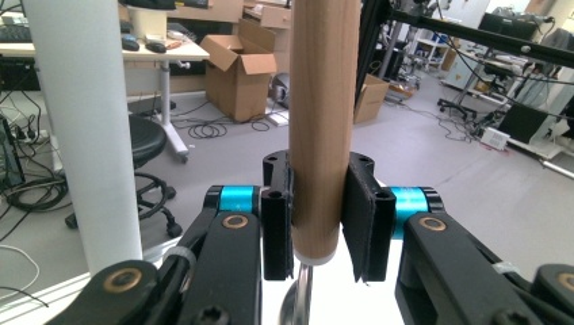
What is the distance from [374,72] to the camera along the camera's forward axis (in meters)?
3.621

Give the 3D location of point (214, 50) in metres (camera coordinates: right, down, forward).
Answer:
(-0.542, -0.832, 2.185)

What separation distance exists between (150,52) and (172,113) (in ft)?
3.298

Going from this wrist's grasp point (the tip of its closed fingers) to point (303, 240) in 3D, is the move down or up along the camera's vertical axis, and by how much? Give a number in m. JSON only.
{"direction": "down", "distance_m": 0.019}

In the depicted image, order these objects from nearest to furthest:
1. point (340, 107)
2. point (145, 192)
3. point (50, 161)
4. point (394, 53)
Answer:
point (340, 107) < point (145, 192) < point (50, 161) < point (394, 53)

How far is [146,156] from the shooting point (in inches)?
41.42

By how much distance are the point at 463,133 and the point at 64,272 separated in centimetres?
342.6

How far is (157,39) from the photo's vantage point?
138.8 centimetres

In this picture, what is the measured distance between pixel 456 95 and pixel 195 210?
4.289 m

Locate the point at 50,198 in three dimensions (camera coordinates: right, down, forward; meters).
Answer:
(-1.070, 0.163, 1.318)

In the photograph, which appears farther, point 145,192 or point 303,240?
point 145,192

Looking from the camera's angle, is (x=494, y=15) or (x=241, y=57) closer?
(x=241, y=57)

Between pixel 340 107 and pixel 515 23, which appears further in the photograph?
pixel 515 23

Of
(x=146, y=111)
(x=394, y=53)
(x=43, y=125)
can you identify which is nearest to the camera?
(x=43, y=125)

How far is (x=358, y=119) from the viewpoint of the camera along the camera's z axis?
107.46 inches

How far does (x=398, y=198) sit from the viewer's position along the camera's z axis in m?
0.083

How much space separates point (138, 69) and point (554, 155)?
3.712 m

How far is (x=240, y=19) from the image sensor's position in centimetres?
252.7

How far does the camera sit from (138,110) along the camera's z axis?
2.143 metres

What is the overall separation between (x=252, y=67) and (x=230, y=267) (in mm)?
2153

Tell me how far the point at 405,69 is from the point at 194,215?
4.249 metres

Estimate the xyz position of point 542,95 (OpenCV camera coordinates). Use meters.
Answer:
(2.565, -0.674, 2.933)

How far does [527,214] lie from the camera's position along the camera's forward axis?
196.8cm

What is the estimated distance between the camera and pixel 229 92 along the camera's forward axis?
7.493 ft

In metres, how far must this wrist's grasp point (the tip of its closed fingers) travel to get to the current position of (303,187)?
0.021

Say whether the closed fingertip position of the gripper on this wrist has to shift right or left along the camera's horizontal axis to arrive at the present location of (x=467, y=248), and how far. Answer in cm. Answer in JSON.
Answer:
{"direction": "right", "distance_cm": 2.9}

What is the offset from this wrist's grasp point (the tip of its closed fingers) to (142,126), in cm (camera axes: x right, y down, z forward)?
(-57.8, -14.8, 103.8)
